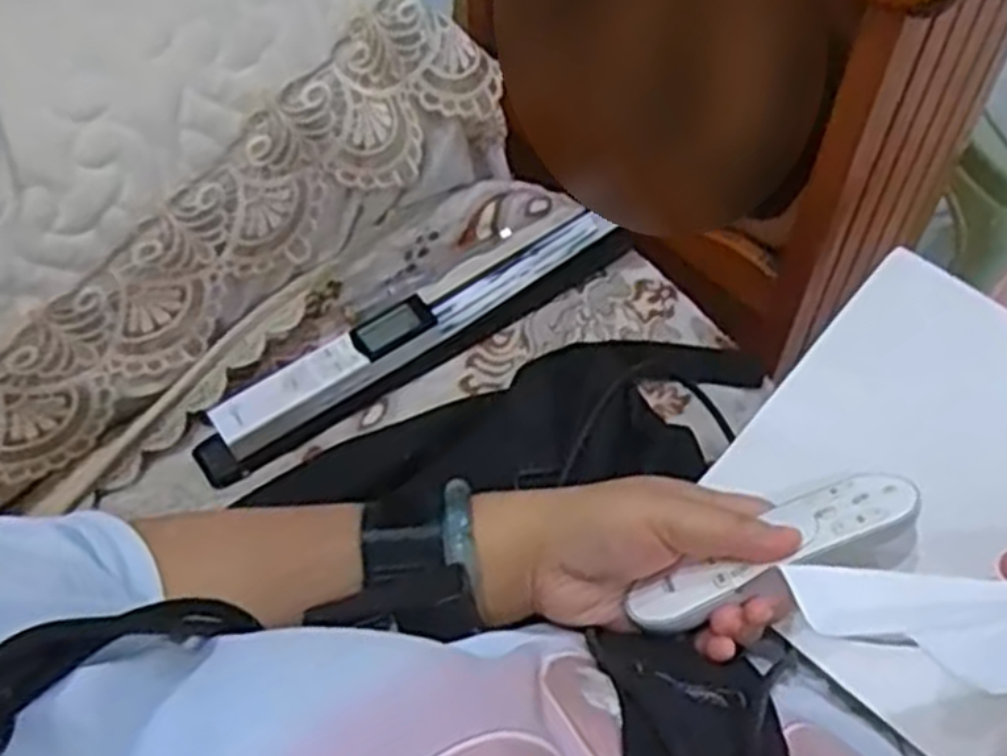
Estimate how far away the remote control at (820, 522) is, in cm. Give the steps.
Edge pixels: (625, 600), (920, 508)
True size parallel to the image plane: about 13.7 cm
Size in pixels = sqrt((920 - 625)^2 + (600 - 508)^2) = 309 px
Focal length: about 1010 px
Distance from the camera = focal length * true size / size in pixels = 1010 * 13.7 / 309 = 44.8 cm
